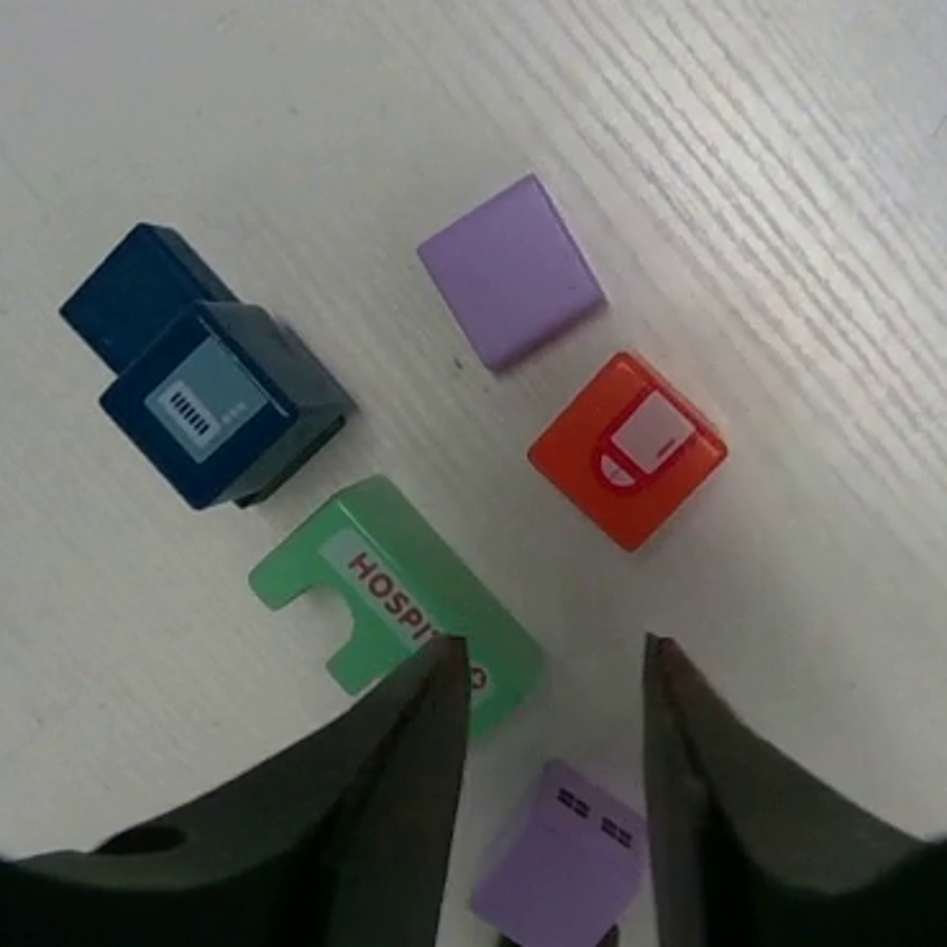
For the purple cube at (559, 881) and the red-orange block at (628, 451), the object closer to the fingertips of the gripper is the red-orange block.
Of the green block at (367, 546) and the purple block at (508, 267), the object farther from the gripper's fingertips is the purple block.
